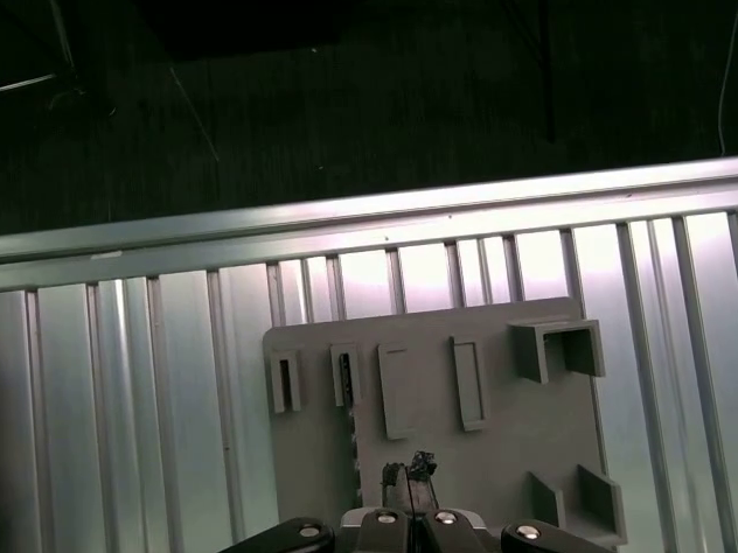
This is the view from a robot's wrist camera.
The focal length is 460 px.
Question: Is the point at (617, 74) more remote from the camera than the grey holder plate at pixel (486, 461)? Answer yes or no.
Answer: Yes

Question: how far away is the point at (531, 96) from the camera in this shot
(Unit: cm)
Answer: 115.1 centimetres

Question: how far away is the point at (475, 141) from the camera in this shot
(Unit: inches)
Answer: 44.6 inches

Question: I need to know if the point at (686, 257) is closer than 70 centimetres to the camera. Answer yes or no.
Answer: Yes

